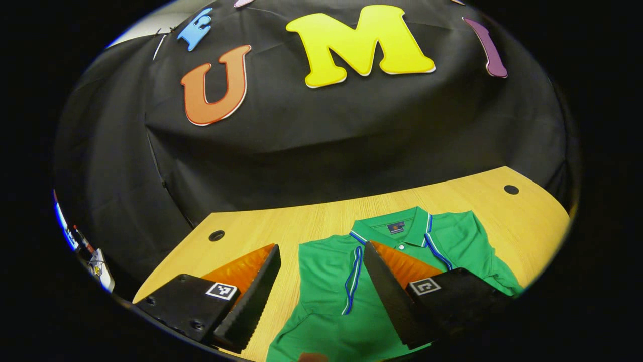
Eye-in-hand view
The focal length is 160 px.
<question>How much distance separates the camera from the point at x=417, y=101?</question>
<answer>It's roughly 288 mm from the lens.</answer>
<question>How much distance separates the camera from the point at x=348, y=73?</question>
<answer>It's roughly 283 mm from the lens.</answer>
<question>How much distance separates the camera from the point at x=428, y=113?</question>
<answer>It's roughly 299 mm from the lens.</answer>
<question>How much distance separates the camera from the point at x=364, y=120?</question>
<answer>It's roughly 322 mm from the lens.</answer>
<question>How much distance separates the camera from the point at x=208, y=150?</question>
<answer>It's roughly 406 mm from the lens.</answer>
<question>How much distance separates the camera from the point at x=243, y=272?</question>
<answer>It's roughly 85 mm from the lens.</answer>
